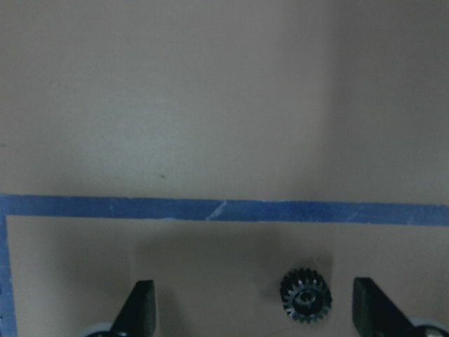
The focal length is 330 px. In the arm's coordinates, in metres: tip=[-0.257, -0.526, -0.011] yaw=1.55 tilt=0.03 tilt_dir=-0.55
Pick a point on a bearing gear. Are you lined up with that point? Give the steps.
Bearing gear: at (304, 291)
Spot straight below the gripper: (251, 286)
Gap right in the picture ≈ 0.023 m
Gap up in the picture ≈ 0.004 m
Picture right, in the arm's axes = (cos(yaw), sin(yaw)) = (cos(1.55), sin(1.55)) = (0.021, 1.000)
Picture up, in the arm's axes = (-sin(yaw), cos(yaw)) = (-1.000, 0.021)
Move = gap right × picture right + gap up × picture up = 0.023 × (0.021, 1.000) + 0.004 × (-1.000, 0.021) = (-0.004, 0.023) m
Goal = tip + move = (-0.257, -0.526) + (-0.004, 0.023) = (-0.261, -0.503) m
Length of the move = √((-0.004)² + 0.023²) = 0.023 m
Lined up (within 0.02 m)? 0.023 ≥ 0.02, so no
